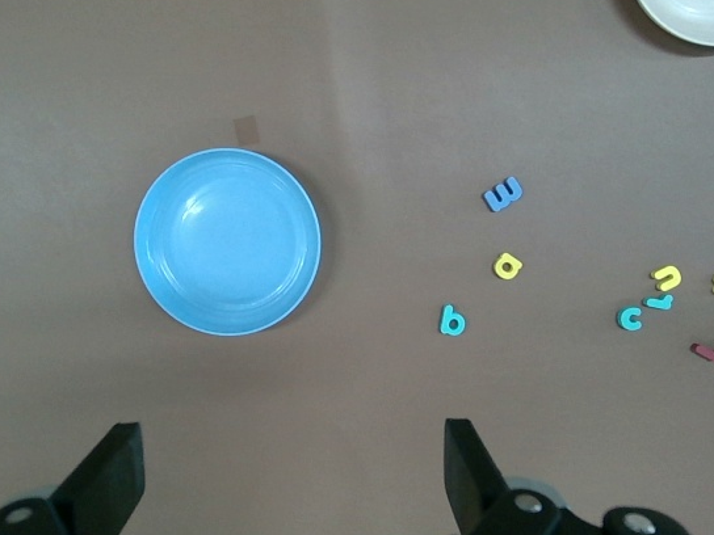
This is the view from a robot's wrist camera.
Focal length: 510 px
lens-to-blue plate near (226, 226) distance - 55.2 cm.
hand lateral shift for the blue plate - Left by 10.1 cm.
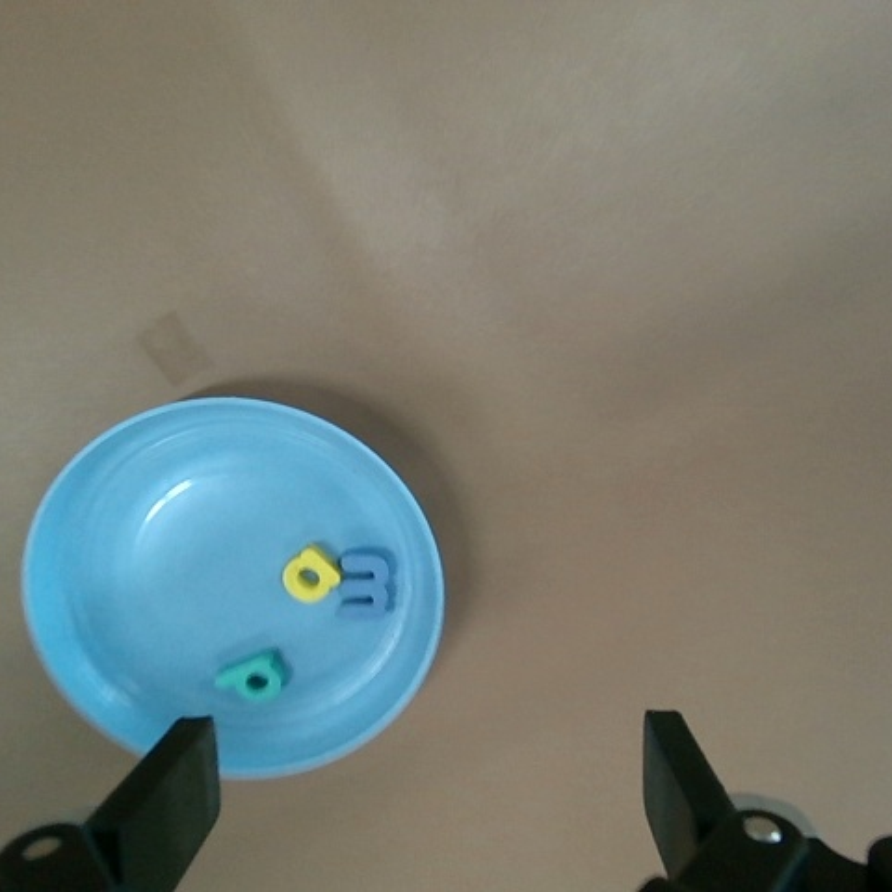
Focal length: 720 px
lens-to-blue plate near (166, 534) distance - 35.6 cm.
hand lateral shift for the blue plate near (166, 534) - Left by 14.6 cm.
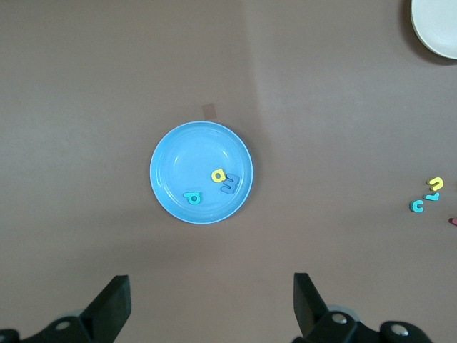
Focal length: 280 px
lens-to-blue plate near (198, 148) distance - 54.6 cm.
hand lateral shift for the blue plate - Left by 5.3 cm.
